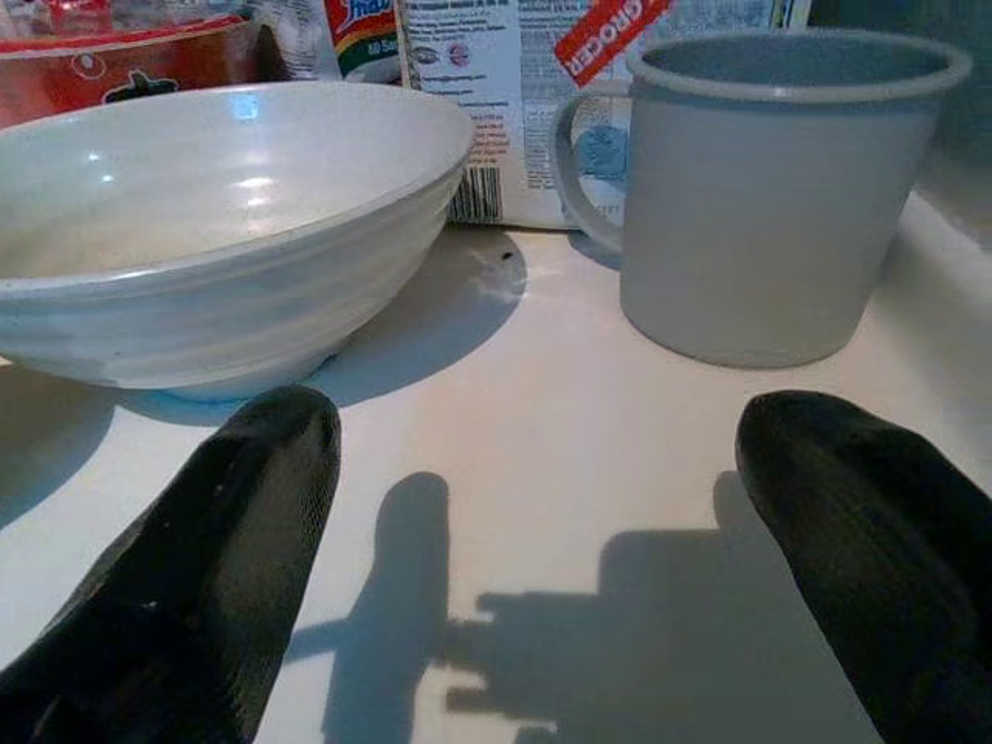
> Looking at the picture, what's the actual width of the grey mug at <775, 186>?
About 4.4 inches.
> How far away from the viewer does the bowl at <216, 231> sit?
About 9.5 inches.
> How much distance separates the camera from the grey mug at <775, 186>?
About 6.0 inches.
